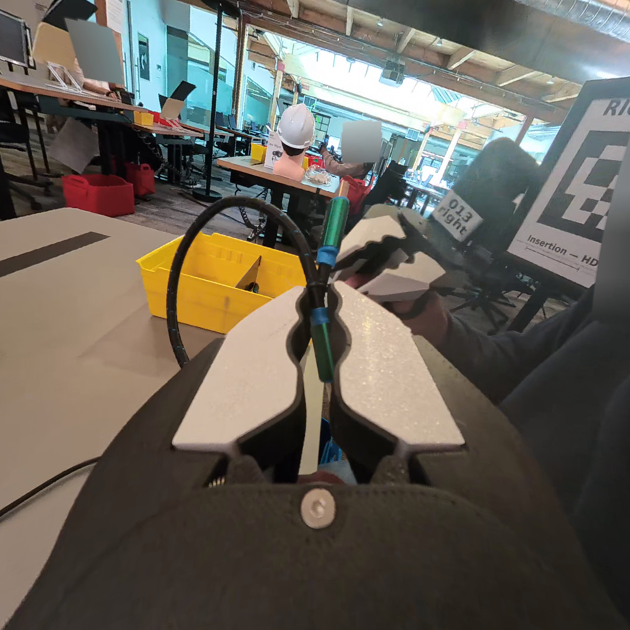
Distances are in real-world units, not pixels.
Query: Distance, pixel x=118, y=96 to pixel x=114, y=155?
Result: 0.63 metres
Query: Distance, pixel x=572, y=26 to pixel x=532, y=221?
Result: 4.51 metres
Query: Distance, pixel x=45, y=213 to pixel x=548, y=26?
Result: 4.88 metres
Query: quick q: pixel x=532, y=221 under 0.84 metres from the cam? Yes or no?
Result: Yes
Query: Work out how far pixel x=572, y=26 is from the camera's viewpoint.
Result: 2.98 metres
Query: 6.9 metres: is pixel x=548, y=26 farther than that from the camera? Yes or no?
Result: No
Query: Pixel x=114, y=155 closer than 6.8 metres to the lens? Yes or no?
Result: Yes
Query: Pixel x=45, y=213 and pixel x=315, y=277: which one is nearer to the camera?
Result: Pixel x=315, y=277
